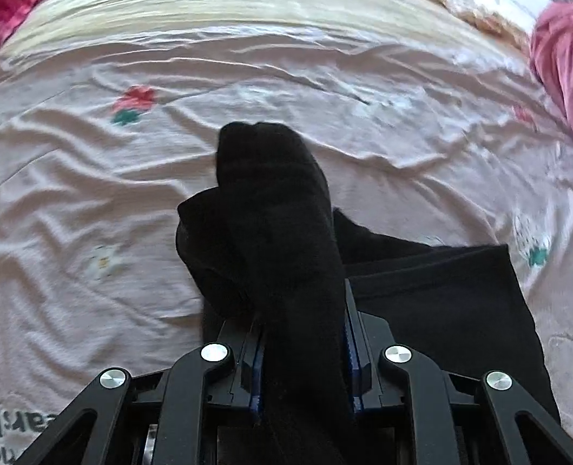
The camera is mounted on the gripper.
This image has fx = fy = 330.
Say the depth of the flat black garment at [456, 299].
0.249 meters
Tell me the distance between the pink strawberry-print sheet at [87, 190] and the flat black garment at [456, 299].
0.348 meters
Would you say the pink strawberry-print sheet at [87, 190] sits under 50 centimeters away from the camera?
yes
